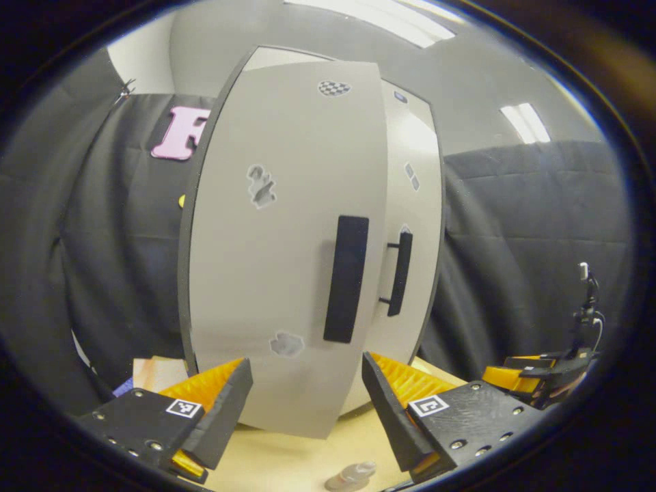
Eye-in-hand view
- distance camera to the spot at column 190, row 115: 68 centimeters
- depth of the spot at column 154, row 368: 40 centimeters
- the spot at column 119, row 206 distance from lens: 52 centimeters
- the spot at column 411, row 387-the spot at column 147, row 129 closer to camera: The spot at column 411, row 387
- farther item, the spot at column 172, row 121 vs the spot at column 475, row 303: The spot at column 475, row 303
